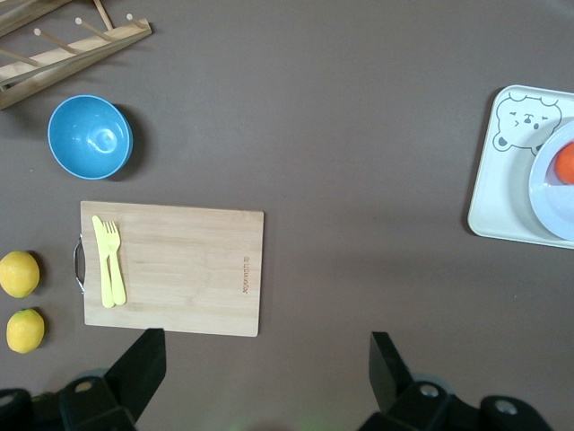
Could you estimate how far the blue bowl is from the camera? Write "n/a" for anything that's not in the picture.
59.6 centimeters
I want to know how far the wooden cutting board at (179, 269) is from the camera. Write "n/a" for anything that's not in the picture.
63.8 centimeters
